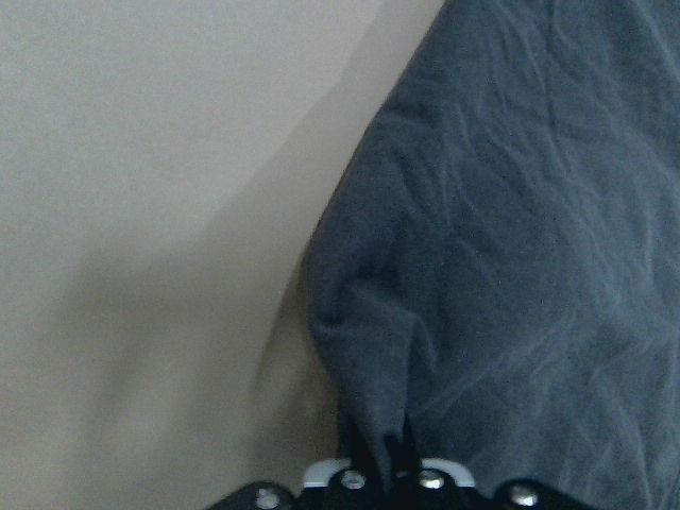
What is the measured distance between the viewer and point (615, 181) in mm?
230

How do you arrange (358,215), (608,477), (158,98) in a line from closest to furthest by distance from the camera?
1. (158,98)
2. (358,215)
3. (608,477)

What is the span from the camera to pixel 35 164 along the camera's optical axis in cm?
12.6

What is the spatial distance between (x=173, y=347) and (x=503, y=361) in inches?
4.82

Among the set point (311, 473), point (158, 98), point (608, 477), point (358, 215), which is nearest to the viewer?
point (311, 473)

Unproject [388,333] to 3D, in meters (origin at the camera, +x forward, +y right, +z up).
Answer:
(0.161, 0.016, -0.025)

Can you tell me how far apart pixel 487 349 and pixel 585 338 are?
2.50 inches

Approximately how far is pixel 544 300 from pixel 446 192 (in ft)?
0.21

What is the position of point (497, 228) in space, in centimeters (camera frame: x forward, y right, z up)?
(19.5, 6.3, 1.1)

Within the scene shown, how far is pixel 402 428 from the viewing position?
13.8 centimetres

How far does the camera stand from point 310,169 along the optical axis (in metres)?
0.17

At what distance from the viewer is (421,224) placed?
0.18 metres

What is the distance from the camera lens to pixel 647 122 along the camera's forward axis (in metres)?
0.24

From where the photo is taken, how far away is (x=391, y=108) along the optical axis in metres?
0.18

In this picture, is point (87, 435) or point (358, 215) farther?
point (358, 215)

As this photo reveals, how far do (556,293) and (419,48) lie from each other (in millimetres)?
114

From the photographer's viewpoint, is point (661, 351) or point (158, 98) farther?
point (661, 351)

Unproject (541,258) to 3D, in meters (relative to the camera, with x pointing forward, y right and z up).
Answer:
(0.204, 0.083, -0.001)

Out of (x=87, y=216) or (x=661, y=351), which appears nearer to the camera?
(x=87, y=216)

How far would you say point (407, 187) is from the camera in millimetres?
176

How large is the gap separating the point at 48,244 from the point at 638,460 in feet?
0.88

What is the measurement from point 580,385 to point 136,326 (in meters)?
0.19

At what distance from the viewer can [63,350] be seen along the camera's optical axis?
129mm
